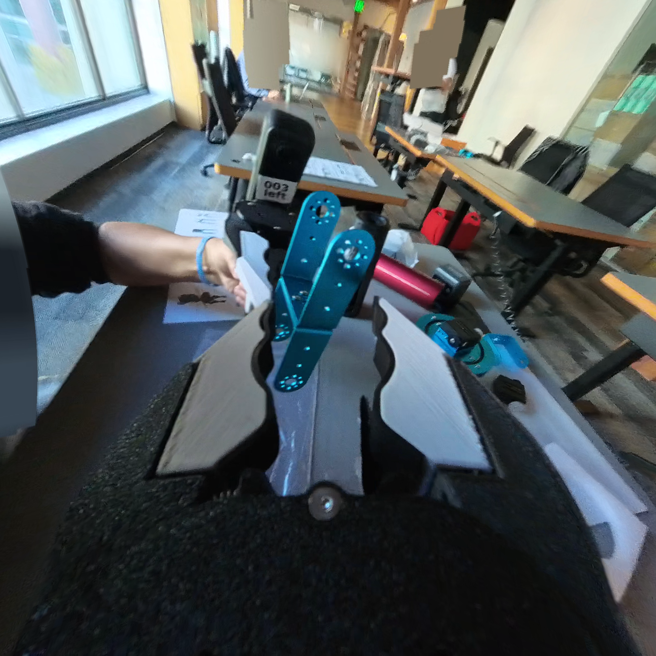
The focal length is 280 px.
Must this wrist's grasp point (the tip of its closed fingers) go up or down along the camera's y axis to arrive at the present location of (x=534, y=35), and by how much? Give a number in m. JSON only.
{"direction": "up", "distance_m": 4.618}

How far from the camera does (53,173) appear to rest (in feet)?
6.28

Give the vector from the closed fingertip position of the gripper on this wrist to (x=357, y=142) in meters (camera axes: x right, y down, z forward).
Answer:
(0.192, -1.196, 1.647)

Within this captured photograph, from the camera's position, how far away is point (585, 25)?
3707mm

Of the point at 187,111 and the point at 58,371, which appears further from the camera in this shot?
the point at 187,111

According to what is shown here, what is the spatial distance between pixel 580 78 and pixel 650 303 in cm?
506.9

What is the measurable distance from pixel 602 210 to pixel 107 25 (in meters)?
4.81

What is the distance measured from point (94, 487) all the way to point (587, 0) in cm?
670.7

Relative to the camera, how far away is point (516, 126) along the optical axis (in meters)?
4.66

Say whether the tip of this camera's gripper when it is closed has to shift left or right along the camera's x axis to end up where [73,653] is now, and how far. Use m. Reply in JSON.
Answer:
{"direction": "left", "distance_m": 0.033}

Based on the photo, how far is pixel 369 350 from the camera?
1.541 feet

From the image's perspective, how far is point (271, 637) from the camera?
0.123ft

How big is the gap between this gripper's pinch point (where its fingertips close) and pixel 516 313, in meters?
2.02

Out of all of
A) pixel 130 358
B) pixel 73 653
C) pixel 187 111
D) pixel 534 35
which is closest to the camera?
pixel 73 653

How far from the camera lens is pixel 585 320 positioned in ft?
7.23

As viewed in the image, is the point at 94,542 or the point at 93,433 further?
the point at 93,433

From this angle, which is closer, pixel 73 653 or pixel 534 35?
pixel 73 653

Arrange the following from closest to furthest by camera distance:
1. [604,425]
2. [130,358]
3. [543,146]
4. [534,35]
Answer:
[130,358], [604,425], [543,146], [534,35]

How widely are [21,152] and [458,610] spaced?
9.204 feet

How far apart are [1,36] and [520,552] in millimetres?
3403

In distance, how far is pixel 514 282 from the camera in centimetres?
217.7

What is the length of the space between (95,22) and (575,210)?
14.515 ft

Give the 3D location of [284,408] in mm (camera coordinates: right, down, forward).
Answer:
(-57, 106, 365)

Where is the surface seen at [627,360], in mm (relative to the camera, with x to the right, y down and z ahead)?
(1271, 140, 1170)

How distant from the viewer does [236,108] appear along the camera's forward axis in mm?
3078

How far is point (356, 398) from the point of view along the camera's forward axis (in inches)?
15.61

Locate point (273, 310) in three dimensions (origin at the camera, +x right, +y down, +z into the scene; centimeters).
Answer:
(-2.6, -0.8, 12.9)
